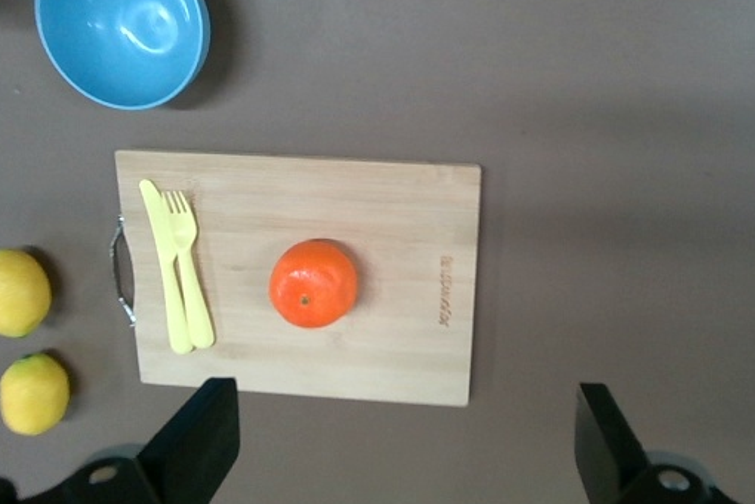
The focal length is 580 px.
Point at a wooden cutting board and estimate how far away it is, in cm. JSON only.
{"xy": [367, 355], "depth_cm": 55.5}
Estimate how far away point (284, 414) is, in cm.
58.8
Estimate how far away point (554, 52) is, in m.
0.486
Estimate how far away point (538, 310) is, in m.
0.546
